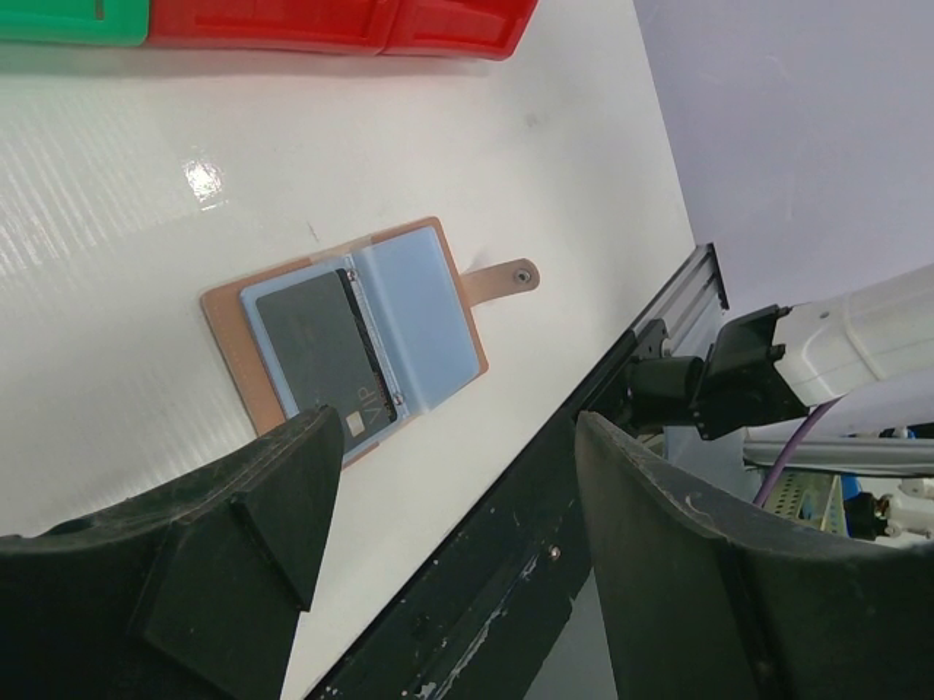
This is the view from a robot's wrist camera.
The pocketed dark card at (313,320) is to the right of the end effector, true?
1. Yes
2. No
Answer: 2
